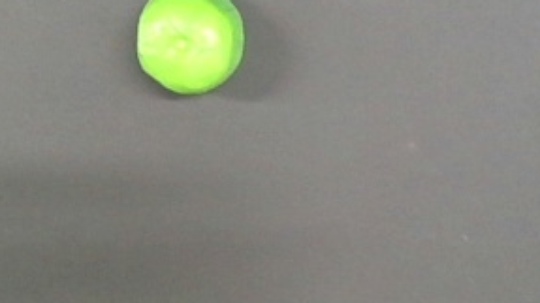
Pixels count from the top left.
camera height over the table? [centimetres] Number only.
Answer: 54.3
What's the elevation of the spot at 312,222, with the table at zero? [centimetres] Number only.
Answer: 0.0
